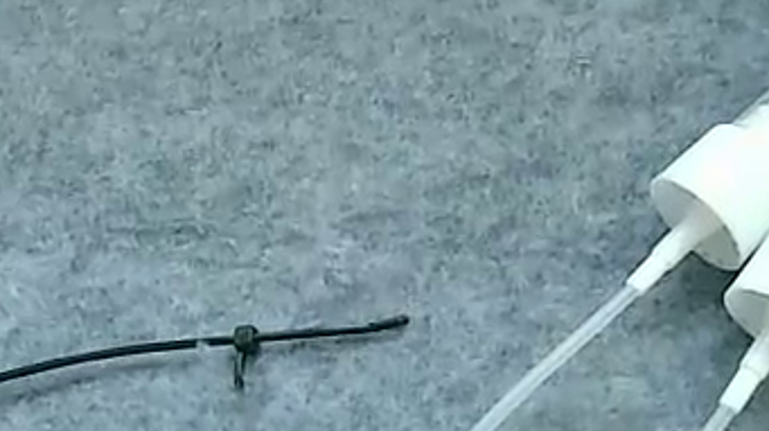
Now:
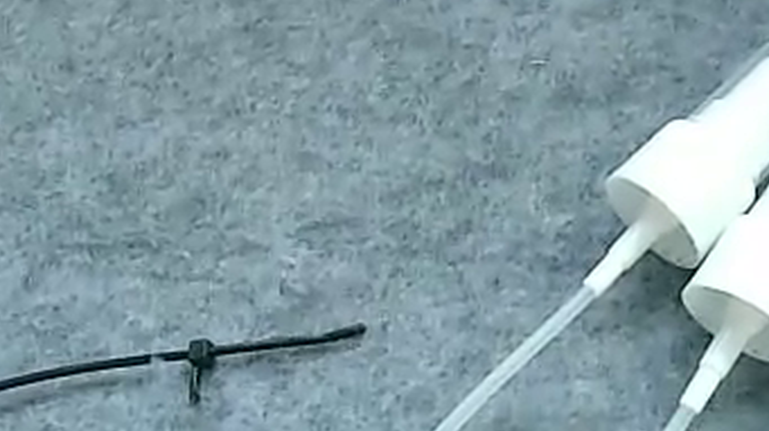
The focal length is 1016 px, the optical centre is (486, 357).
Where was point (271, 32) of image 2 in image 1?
[319, 25]
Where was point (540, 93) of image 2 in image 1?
[585, 93]
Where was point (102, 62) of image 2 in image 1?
[152, 49]
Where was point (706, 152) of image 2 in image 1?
[752, 156]
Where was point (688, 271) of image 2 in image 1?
[730, 274]
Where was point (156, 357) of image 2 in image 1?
[202, 342]
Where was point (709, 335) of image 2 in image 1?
[749, 336]
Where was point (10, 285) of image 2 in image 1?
[57, 267]
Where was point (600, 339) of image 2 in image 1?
[640, 337]
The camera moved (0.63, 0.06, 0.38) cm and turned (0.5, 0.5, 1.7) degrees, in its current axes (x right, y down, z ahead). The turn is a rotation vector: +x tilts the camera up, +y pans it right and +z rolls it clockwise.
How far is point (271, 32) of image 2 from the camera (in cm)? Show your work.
In image 1: (319, 25)
Lens distortion: small
Without the rotation = (319, 25) rotated by (-0.5, -0.5, -1.7) degrees = (301, 40)
Parallax in x = 301 - 271 = 30 px
Pixels from centre = 301 - 486 = -185 px
Depth = (focal length * move right - pixels from centre * move ahead) / parallax = (1016 * 0.63 - (-185) * 0.38) / 30 = (640.08 - (-70.3)) / 30 = 710.38 / 30 = 23.7 cm
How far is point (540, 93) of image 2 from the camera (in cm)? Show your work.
In image 1: (585, 93)
Lens distortion: small
Without the rotation = (585, 93) rotated by (-0.5, -0.5, -1.7) degrees = (568, 100)
Parallax in x = 568 - 540 = 28 px
Pixels from centre = 568 - 486 = 82 px
Depth = (focal length * move right - pixels from centre * move ahead) / parallax = (1016 * 0.63 - 82 * 0.38) / 28 = (640.08 - 31.16) / 28 = 608.92 / 28 = 21.7 cm
